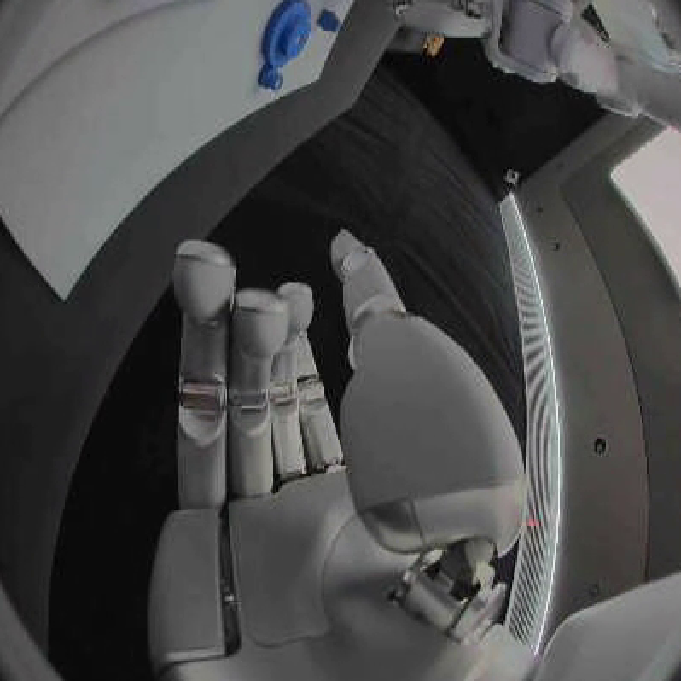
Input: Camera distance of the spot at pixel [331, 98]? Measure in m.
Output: 0.407 meters, roughly.
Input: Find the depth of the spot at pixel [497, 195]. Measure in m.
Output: Close to 2.325 meters.
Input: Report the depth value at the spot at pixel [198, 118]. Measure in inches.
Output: It's roughly 5.3 inches from the lens.
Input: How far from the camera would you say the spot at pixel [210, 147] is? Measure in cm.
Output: I'd estimate 17.8 centimeters.
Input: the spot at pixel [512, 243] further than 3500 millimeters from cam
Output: No.
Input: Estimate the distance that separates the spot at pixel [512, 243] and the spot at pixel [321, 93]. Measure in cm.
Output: I get 253.8 centimeters.
